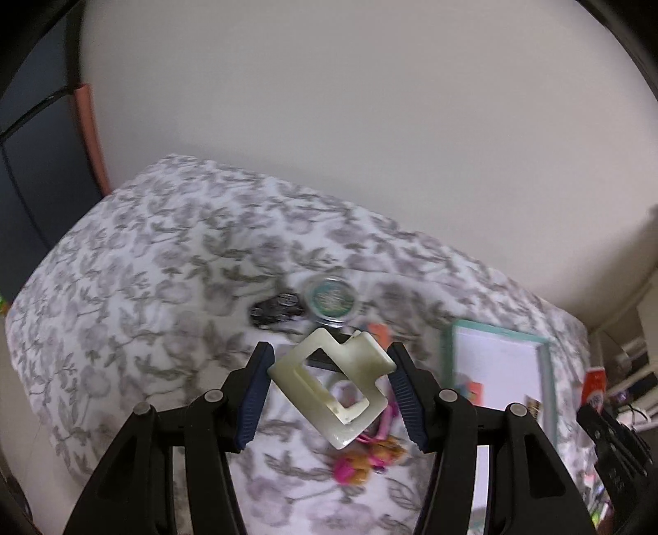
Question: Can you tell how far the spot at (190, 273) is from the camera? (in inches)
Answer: 13.8 in

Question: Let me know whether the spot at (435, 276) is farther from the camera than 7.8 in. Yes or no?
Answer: yes

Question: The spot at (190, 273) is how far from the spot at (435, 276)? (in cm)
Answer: 40.0 cm

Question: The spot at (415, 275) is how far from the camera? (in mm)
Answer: 401 mm

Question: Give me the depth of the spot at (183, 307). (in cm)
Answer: 31.2 cm

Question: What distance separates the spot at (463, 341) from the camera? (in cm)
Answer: 33.3 cm

